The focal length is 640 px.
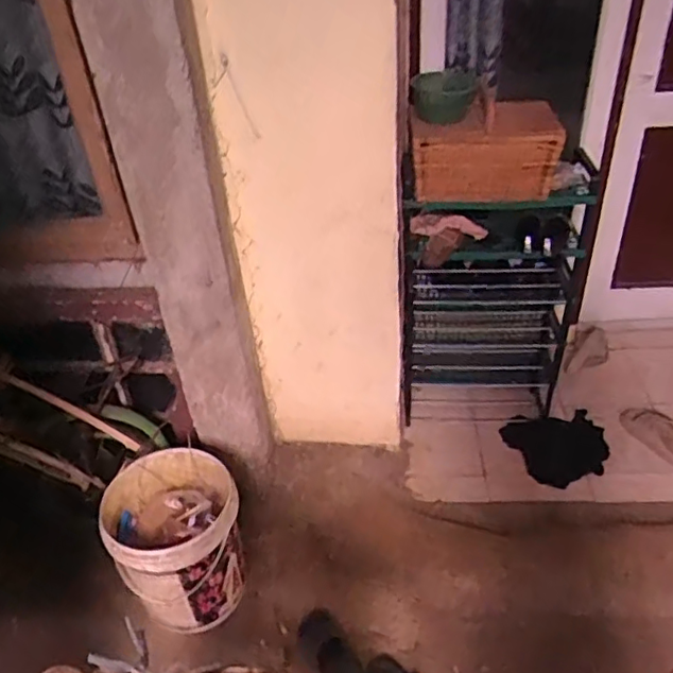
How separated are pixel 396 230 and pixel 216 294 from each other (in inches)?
18.41

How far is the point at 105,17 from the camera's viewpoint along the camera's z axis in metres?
1.060

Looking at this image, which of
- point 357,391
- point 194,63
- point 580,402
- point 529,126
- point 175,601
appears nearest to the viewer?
point 194,63

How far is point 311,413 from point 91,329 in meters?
0.663

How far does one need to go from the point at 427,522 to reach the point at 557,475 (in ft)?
1.595

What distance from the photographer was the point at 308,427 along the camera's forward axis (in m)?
1.927

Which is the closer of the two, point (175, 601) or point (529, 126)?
point (175, 601)

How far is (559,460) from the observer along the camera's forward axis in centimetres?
198.3

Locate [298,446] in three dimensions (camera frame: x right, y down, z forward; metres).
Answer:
(-0.115, 0.334, 1.935)

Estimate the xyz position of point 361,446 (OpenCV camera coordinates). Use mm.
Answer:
(78, 342, 1977)

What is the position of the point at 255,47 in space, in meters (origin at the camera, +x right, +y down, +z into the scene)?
(-0.161, -0.572, 1.257)

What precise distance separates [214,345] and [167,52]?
66.4cm

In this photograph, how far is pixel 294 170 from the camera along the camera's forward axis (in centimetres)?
142.3

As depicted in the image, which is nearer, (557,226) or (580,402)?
(557,226)

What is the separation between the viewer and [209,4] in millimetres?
1191

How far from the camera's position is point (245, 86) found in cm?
129.8

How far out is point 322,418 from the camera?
191.7 centimetres

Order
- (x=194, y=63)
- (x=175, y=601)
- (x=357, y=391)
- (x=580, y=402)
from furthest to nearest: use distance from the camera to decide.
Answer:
1. (x=580, y=402)
2. (x=357, y=391)
3. (x=175, y=601)
4. (x=194, y=63)

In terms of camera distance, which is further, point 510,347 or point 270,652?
point 510,347

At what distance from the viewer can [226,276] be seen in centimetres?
142.1

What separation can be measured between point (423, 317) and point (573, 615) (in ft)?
3.054

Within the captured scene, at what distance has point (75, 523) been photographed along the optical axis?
5.852 ft

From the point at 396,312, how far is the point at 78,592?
1182 millimetres
